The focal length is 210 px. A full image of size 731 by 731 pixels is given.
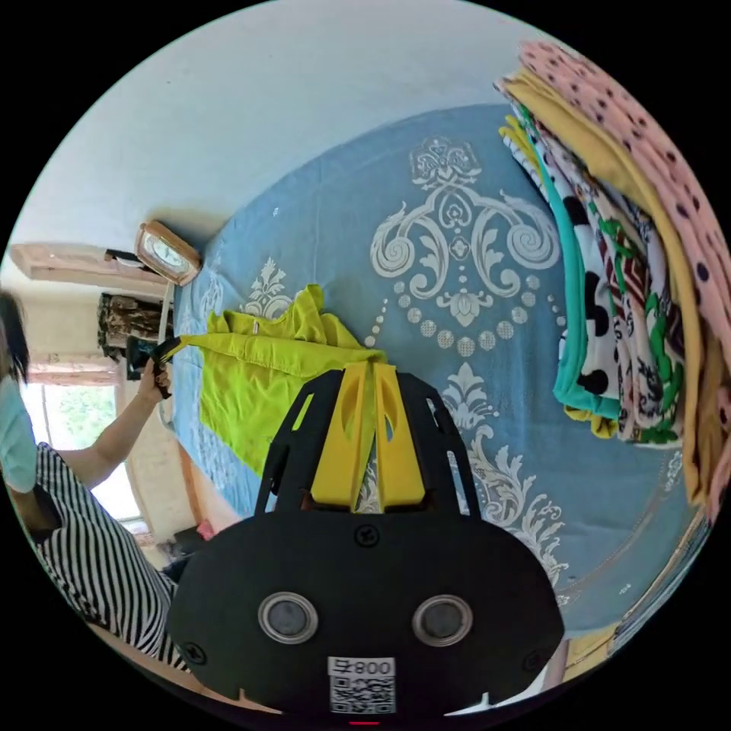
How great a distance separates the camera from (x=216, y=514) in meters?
2.18

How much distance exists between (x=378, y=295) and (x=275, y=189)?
495mm

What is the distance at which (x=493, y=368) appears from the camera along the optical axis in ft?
0.67

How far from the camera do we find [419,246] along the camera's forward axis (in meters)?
0.24

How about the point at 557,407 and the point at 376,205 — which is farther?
the point at 376,205

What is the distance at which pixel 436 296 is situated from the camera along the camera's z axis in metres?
0.24

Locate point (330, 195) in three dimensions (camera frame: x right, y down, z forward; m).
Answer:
(-0.072, -0.334, 0.322)

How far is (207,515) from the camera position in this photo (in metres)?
2.40

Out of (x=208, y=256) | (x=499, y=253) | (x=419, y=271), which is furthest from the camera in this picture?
(x=208, y=256)

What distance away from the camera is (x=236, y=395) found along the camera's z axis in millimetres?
466

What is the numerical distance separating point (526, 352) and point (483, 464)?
0.424ft

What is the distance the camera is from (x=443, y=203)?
0.738 feet

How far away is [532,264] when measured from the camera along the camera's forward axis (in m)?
0.18

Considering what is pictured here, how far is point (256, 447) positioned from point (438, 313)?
1.463 feet

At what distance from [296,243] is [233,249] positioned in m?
0.35

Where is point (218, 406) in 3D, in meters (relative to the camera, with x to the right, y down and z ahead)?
(-0.428, 0.101, 0.518)

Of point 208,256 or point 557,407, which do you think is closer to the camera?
point 557,407

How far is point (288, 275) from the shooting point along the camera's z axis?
376 mm

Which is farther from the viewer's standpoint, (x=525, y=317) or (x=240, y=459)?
(x=240, y=459)

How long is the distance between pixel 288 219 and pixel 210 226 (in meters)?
0.57

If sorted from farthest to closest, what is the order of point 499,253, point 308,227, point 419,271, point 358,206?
point 308,227, point 358,206, point 419,271, point 499,253

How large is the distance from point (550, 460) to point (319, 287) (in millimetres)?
378

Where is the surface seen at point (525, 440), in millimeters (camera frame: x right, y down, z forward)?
(167, 74, 184)
